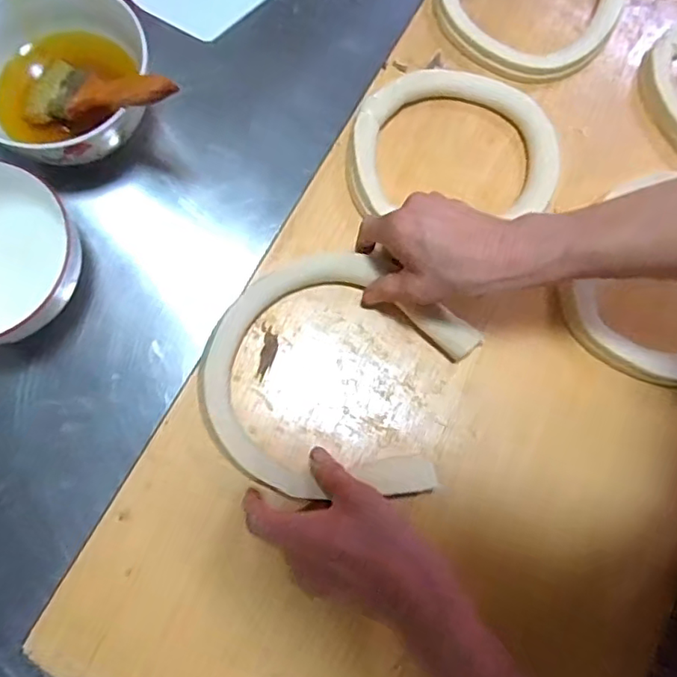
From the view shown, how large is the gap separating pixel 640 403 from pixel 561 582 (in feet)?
0.50

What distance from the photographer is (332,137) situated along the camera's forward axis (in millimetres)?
513

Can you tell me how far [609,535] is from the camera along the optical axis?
45.2 centimetres

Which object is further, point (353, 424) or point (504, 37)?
point (504, 37)

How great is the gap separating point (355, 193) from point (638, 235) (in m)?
0.23

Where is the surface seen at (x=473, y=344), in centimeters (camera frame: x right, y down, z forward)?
(10.8, 0.4, 46.4)

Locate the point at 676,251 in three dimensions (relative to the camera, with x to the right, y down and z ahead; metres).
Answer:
(0.197, -0.051, 0.338)

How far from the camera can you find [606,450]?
46.7 cm

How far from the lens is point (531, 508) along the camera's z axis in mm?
459

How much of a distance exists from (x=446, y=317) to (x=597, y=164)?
0.21 meters

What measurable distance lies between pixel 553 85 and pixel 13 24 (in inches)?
18.41

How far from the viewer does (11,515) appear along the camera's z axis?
44.2 cm

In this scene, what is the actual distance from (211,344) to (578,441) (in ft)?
1.00

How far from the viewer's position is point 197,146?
505 mm

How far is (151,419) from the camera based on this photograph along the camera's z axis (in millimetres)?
456

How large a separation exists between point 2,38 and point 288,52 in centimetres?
24.4

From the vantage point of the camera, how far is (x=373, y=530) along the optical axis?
37.4cm

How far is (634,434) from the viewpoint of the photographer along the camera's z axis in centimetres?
46.5

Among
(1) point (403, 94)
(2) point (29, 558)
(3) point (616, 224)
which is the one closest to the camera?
(3) point (616, 224)

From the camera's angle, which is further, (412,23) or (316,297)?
(412,23)

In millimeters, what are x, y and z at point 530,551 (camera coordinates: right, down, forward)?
(146, 162, 449)

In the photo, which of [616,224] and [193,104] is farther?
[193,104]

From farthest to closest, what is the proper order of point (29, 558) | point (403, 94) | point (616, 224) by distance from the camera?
point (403, 94) > point (29, 558) > point (616, 224)
